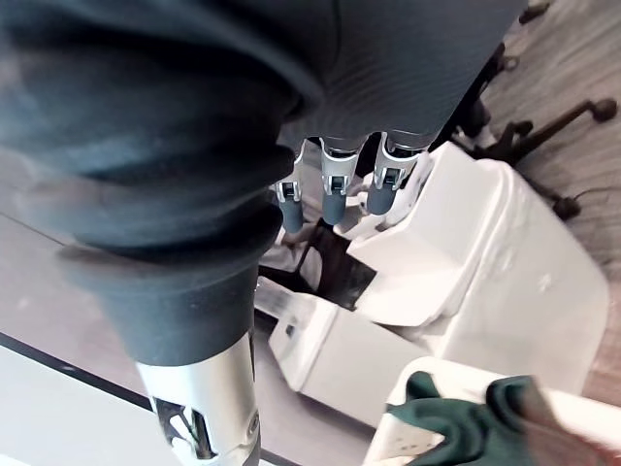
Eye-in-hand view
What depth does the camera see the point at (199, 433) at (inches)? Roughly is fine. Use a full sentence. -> From the viewpoint of this photo, the point at (199, 433) is 3 in away.
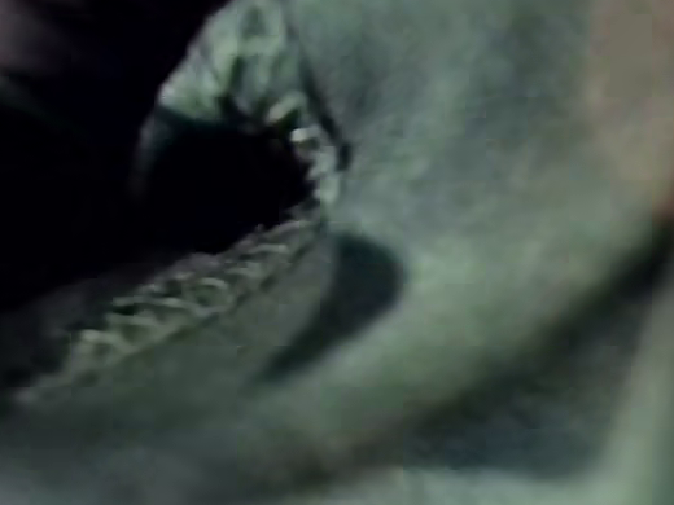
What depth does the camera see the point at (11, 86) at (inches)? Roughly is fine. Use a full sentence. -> From the viewpoint of this photo, the point at (11, 86) is 2 in away.
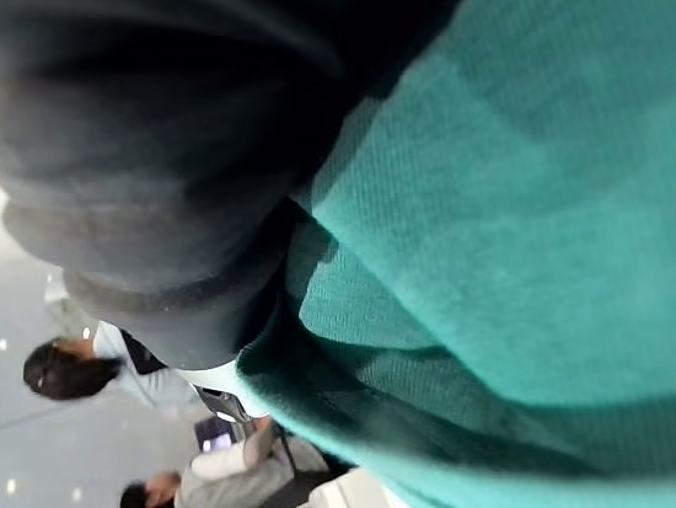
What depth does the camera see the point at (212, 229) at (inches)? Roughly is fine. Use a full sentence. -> From the viewpoint of this photo, the point at (212, 229) is 3 in away.
